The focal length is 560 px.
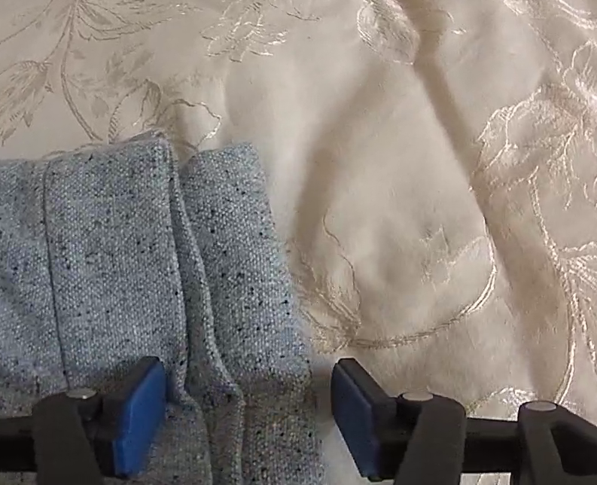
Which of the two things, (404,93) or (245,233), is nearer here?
(245,233)

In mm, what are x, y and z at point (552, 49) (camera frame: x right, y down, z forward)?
(101, -75, 197)

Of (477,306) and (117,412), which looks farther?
(477,306)

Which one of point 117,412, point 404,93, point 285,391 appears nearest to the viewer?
point 117,412

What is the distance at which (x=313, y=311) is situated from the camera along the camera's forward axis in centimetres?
15.8

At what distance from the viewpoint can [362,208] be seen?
0.173 m

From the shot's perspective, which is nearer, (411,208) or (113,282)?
(113,282)

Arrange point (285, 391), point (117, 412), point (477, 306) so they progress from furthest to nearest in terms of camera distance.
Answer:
point (477, 306), point (285, 391), point (117, 412)

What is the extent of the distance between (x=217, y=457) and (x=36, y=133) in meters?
0.158

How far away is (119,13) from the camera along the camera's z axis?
0.798 ft

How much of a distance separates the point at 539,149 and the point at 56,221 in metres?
0.154

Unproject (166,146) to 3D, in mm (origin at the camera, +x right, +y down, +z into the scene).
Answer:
(-39, -28, 161)

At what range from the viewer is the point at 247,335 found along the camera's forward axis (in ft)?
0.449

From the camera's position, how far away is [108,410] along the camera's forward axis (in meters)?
0.096

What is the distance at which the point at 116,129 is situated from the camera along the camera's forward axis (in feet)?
0.674

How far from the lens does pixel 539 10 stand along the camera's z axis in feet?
0.680

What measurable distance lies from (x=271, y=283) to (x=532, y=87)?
0.122m

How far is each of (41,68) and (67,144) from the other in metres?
0.058

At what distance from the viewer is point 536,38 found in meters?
0.200

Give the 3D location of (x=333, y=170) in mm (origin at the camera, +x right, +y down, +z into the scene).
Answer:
(11, -23, 182)

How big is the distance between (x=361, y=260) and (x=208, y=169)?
52mm

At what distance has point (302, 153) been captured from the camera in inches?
7.37

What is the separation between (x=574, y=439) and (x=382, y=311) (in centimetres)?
8.0
